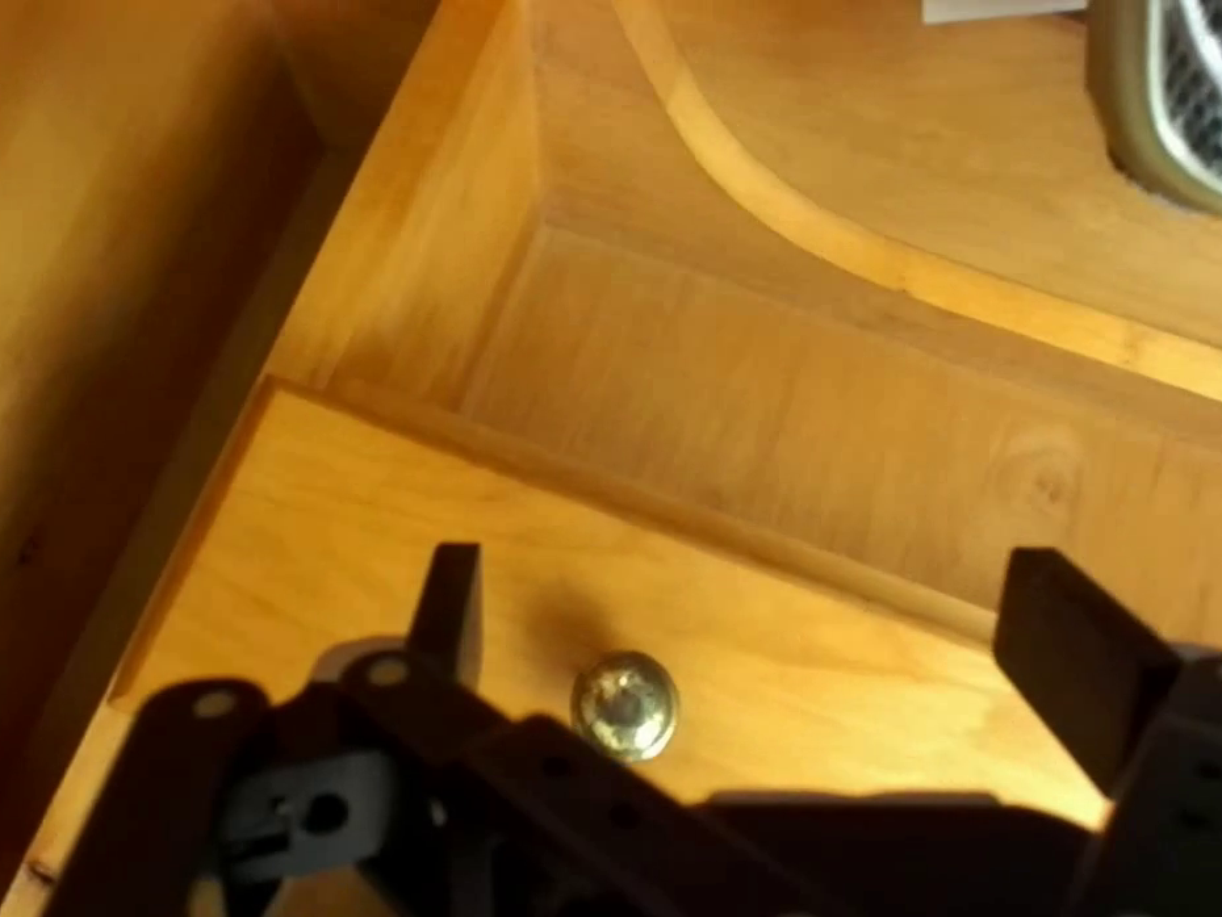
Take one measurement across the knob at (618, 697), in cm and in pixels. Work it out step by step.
Actual size ~ 2.2 cm
Opposite edges: (581, 673), (673, 734)
Size in the image = sqrt((673 - 581)**2 + (734 - 673)**2) = 110 px
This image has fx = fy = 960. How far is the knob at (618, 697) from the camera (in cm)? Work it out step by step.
Distance = focal length * actual size / size in the image = 960 * 2.2 / 110 = 19.2 cm
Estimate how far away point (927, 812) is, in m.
0.10
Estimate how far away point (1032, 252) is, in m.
0.33
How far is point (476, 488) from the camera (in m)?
0.22
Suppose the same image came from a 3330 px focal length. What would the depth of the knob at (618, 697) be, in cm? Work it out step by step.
Distance = focal length * actual size / size in the image = 3330 * 2.2 / 110 = 66.6 cm
